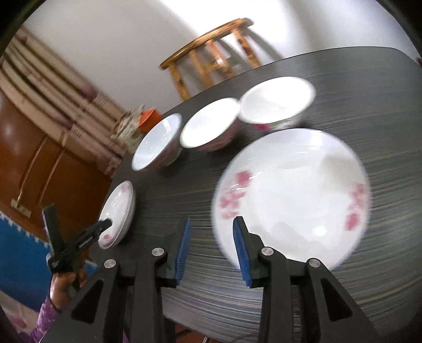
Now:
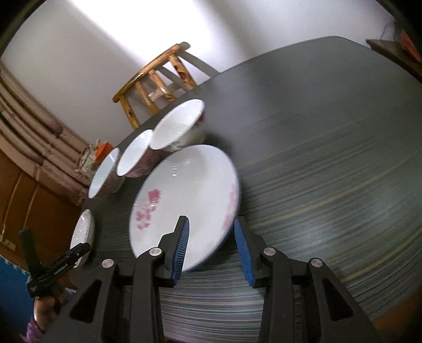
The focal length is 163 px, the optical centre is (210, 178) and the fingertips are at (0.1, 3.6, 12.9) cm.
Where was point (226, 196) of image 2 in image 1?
[349, 192]
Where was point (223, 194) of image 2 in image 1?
[345, 189]
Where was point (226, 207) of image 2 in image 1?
[348, 207]
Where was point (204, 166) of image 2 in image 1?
[323, 154]
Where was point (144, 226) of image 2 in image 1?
[231, 216]
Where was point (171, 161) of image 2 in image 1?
[272, 141]
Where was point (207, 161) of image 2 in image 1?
[326, 149]
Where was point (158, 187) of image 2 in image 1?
[251, 169]
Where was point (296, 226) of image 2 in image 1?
[393, 232]
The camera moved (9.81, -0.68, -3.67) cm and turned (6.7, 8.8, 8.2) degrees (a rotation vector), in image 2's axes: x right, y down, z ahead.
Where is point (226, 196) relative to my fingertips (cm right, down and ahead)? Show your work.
Match in image 1: (349, 192)
Lens distortion: too large to triangulate
Depth by eye ~ 16.2 cm
Right of the camera = (x - centre x) * depth / focal length = (226 - 210) * 16.2 / 163 = 1.6 cm
Down from the camera = (y - centre y) * depth / focal length = (196 - 178) * 16.2 / 163 = 1.8 cm
From the fingertips = (right, down, depth) - fingertips = (1.6, 1.8, 16.2) - (0.1, 3.6, 12.9) = (1.5, -1.8, 3.3) cm
Would closing now pinch that exact spot? no
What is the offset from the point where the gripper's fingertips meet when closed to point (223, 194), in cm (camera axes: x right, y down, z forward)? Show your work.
Match in image 1: (345, 189)
Lens distortion: too large to triangulate
Depth by eye ~ 16.7 cm
Right of the camera = (x - centre x) * depth / focal length = (223 - 210) * 16.7 / 163 = 1.3 cm
Down from the camera = (y - centre y) * depth / focal length = (194 - 178) * 16.7 / 163 = 1.6 cm
From the fingertips = (right, down, depth) - fingertips = (1.3, 1.6, 16.7) - (0.1, 3.6, 12.9) = (1.2, -2.0, 3.8) cm
Would closing now pinch that exact spot? no
